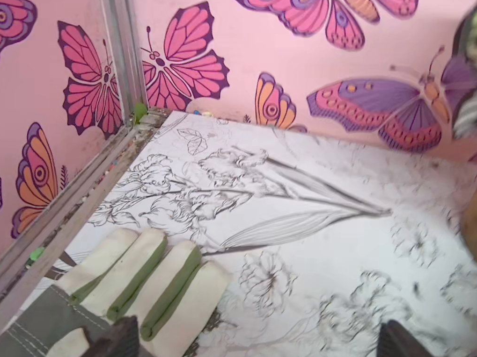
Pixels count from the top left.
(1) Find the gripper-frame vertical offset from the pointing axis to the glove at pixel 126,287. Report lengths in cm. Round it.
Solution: It's 14 centimetres down.
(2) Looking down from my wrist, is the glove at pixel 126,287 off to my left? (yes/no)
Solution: Yes.
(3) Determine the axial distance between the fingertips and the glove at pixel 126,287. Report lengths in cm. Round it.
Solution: Roughly 14 centimetres ahead of the tips.
